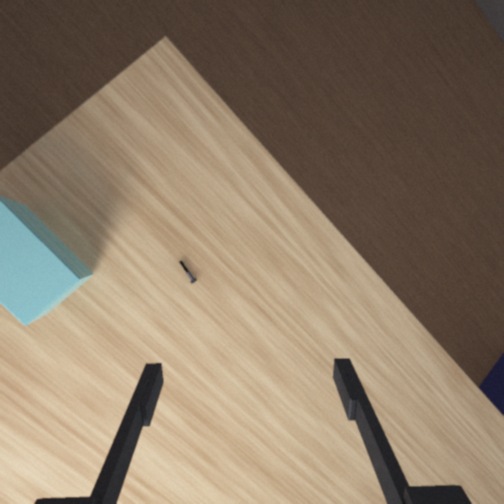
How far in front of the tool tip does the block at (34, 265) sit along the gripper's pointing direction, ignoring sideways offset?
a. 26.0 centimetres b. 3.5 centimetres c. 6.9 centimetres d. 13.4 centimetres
d
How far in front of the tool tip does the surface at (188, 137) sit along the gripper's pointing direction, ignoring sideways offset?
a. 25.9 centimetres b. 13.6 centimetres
a
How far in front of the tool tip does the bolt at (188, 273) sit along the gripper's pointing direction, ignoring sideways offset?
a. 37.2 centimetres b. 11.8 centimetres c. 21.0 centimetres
c
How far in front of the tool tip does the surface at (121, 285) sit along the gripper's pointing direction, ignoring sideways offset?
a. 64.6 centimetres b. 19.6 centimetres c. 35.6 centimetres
b
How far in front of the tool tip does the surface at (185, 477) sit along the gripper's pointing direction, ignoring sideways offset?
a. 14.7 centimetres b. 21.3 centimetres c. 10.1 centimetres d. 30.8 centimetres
a
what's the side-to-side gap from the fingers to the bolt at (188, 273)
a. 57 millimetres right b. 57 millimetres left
b
